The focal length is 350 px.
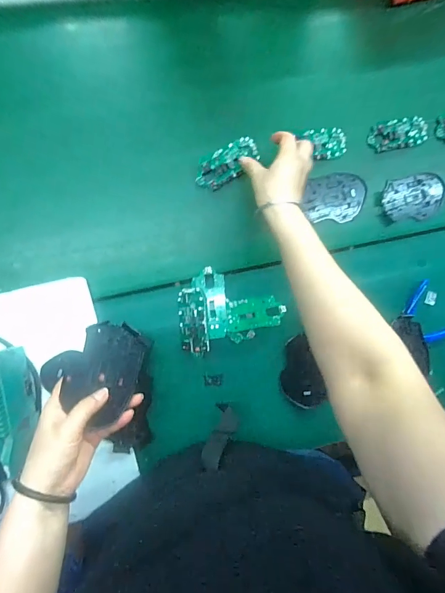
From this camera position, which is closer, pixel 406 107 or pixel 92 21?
pixel 92 21

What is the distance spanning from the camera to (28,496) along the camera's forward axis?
1.071ft

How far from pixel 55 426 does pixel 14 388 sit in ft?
0.37

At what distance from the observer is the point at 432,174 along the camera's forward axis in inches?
22.45

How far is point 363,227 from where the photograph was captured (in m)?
0.55

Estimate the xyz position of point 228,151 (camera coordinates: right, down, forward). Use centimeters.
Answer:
(0.9, -21.0, 50.6)

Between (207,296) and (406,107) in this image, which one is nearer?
(207,296)

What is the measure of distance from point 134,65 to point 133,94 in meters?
0.04

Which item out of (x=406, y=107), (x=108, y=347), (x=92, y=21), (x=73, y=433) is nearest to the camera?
(x=73, y=433)

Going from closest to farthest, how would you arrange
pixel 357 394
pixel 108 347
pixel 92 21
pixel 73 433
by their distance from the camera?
pixel 357 394 < pixel 73 433 < pixel 108 347 < pixel 92 21

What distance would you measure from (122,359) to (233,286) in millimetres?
191

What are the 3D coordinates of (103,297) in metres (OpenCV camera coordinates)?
(-0.166, 0.001, 0.489)

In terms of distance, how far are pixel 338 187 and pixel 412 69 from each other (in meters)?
0.23

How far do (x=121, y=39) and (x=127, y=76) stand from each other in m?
0.05

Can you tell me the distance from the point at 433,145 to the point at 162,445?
634 millimetres

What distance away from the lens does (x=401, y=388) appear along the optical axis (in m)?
0.30

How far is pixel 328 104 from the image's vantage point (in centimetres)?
55.2

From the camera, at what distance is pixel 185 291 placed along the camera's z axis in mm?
493

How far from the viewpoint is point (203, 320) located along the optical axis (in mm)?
484

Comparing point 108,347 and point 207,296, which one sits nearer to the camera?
point 108,347

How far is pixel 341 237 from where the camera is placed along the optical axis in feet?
1.79

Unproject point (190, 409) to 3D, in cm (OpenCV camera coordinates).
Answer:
(-4.7, 16.8, 52.1)

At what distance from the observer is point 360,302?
0.36m
